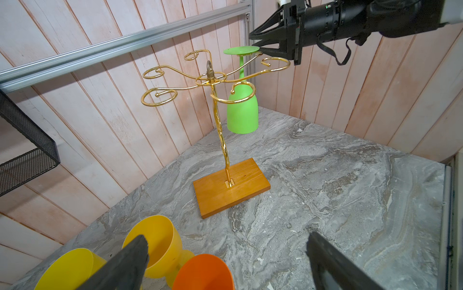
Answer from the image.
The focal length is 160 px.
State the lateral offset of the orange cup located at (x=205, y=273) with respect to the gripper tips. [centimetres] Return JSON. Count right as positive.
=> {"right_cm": -3.3}
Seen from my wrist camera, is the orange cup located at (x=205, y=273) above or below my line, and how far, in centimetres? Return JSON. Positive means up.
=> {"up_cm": -19.8}
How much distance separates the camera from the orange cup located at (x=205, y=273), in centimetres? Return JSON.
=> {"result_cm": 26.3}
